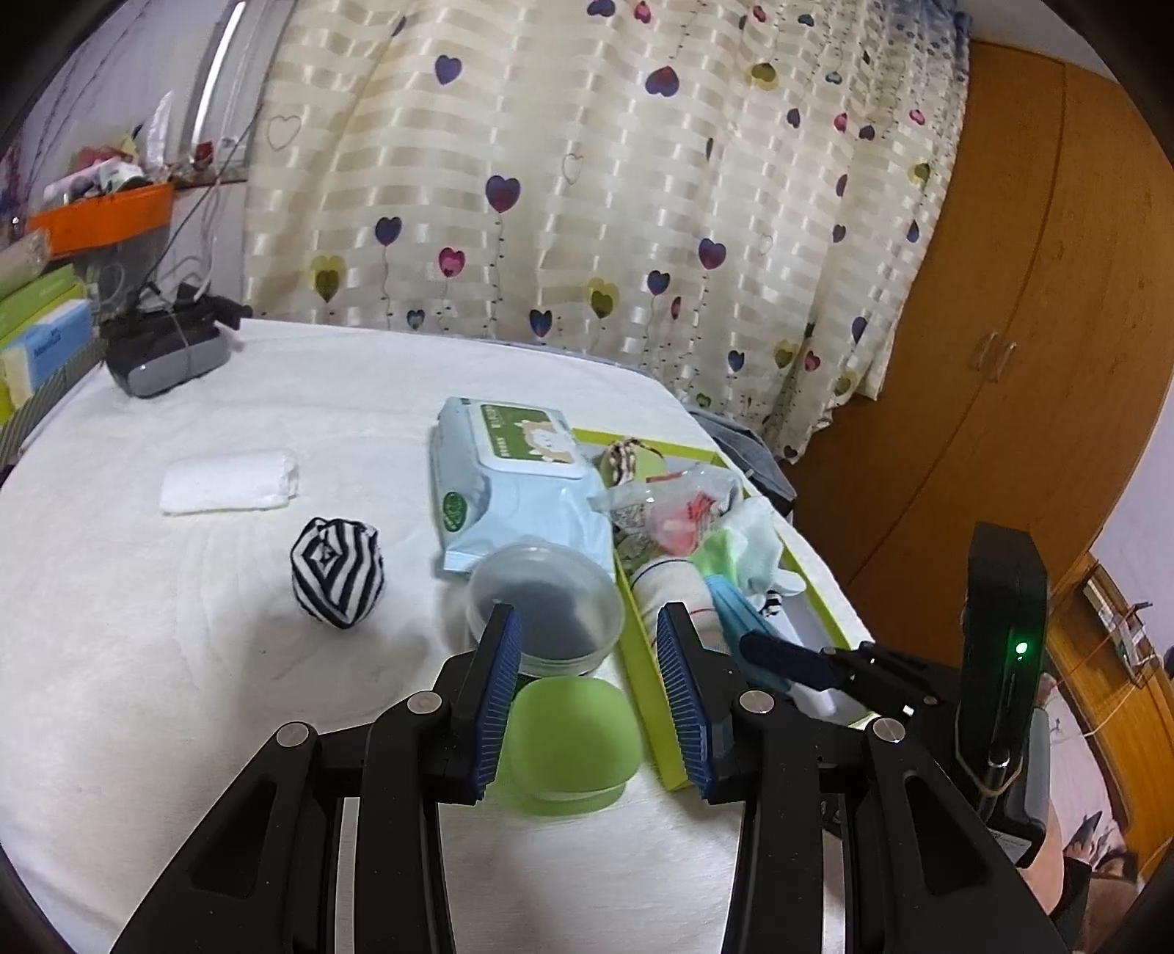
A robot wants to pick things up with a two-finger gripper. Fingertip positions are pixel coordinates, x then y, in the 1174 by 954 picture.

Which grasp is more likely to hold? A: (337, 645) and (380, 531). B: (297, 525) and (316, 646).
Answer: A

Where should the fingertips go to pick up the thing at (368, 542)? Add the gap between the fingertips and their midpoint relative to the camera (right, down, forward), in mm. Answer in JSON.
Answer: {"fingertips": [[276, 584], [403, 569]], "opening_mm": 75, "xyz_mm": [-134, 43, 218]}

